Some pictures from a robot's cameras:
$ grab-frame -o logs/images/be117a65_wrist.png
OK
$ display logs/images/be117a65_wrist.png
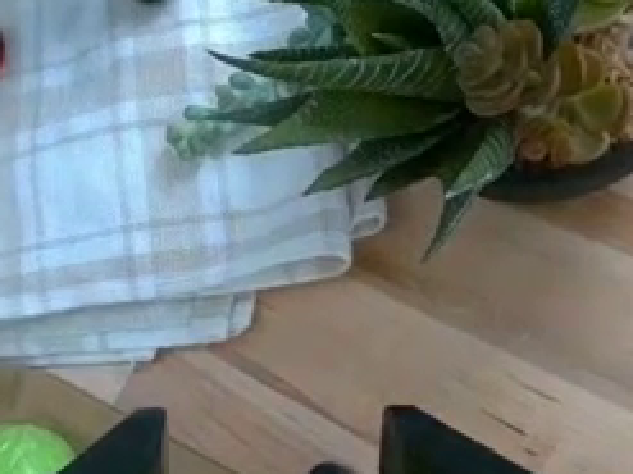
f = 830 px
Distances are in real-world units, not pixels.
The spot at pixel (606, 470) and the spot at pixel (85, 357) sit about one hundred seventy-nine millimetres from each other.
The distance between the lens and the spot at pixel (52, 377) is three hundred four millimetres.
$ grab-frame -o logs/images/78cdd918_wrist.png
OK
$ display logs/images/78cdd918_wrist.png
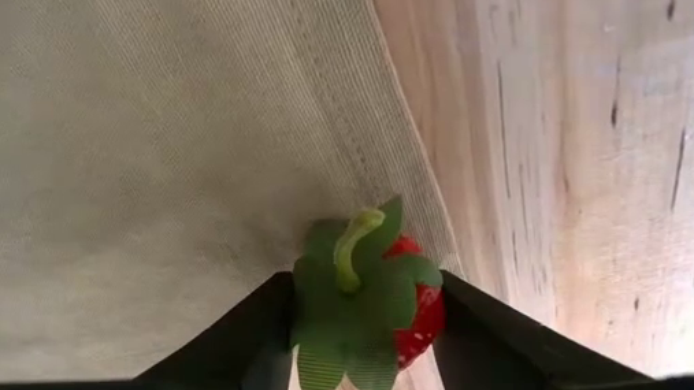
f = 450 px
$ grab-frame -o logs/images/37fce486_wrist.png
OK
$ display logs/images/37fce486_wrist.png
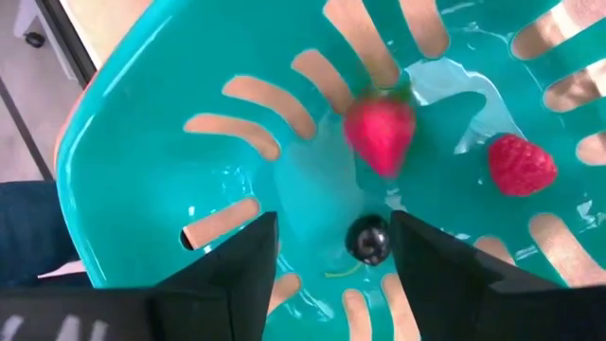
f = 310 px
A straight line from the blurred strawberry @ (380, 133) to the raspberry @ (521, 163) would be sixty-one millimetres long.
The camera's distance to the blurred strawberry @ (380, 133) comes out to one hundred forty-eight millimetres.
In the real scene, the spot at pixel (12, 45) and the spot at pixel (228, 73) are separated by two thousand ninety-five millimetres, point to point.
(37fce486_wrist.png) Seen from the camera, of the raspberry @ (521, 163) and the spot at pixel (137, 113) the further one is the raspberry @ (521, 163).
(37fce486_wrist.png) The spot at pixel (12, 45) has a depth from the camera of one thousand five hundred twenty-four millimetres.
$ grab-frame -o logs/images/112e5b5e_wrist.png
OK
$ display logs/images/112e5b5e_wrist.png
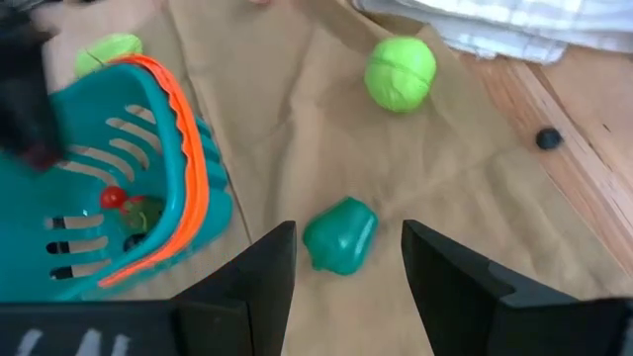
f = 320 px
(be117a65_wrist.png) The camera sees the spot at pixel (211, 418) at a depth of two hundred eighty-nine millimetres.
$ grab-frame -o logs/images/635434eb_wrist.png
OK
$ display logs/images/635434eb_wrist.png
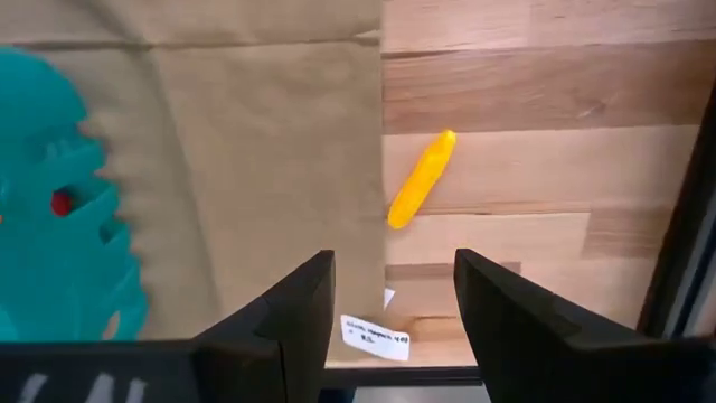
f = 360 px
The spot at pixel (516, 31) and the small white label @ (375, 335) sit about two hundred twelve millimetres from each other.
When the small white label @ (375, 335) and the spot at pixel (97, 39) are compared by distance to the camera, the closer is the spot at pixel (97, 39).
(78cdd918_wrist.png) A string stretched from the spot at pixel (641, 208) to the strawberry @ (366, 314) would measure seventy millimetres.
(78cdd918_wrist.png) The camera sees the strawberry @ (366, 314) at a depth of eighty-eight millimetres.
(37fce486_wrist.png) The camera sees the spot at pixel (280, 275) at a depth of one hundred ninety-four millimetres.
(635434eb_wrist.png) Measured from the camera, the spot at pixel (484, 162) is two hundred eighteen millimetres away.
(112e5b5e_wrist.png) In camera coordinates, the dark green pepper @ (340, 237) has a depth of two hundred sixteen millimetres.
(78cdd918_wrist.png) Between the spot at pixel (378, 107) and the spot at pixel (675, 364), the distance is one hundred twenty-four millimetres.
